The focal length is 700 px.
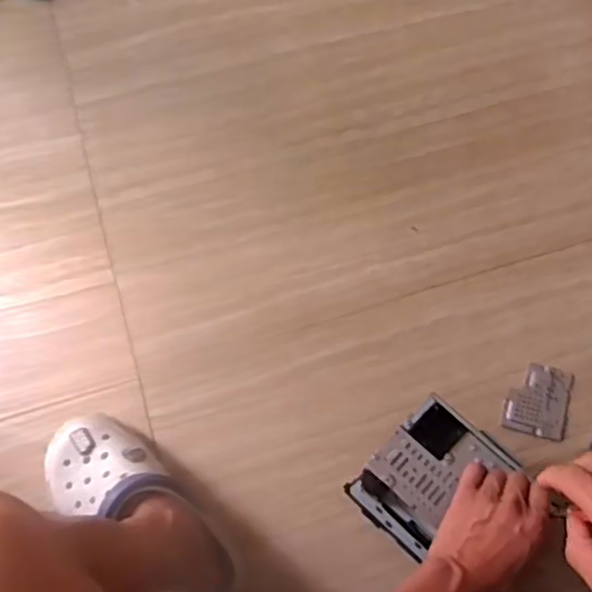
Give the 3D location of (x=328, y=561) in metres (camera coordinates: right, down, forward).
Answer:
(0.038, 0.305, 0.780)

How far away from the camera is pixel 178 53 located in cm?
108.4

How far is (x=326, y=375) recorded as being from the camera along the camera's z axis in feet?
2.959

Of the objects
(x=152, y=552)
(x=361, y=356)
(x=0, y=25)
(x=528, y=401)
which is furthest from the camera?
(x=0, y=25)

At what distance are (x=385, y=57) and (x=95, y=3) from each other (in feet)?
1.373

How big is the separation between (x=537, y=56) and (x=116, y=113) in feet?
1.949

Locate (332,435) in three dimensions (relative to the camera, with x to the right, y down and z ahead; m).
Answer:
(0.048, 0.176, 0.864)

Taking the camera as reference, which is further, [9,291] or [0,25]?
[0,25]

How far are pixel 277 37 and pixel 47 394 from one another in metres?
0.598

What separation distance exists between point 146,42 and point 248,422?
571 mm

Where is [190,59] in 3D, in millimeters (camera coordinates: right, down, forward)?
(-139, -332, 1085)

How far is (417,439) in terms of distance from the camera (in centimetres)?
64.9

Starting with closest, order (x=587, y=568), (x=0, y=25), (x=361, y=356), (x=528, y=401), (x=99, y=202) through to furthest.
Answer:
(x=587, y=568) → (x=528, y=401) → (x=361, y=356) → (x=99, y=202) → (x=0, y=25)

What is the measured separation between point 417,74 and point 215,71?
0.291 metres

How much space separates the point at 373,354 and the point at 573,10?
587 millimetres

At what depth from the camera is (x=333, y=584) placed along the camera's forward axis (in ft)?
2.523

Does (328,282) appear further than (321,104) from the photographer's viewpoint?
No

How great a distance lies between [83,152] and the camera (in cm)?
103.1

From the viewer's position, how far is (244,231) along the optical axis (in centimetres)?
100.1

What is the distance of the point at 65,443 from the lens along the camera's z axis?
32.59 inches

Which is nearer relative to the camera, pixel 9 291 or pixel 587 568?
pixel 587 568

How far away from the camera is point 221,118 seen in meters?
1.059

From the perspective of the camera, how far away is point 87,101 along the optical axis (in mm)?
1051
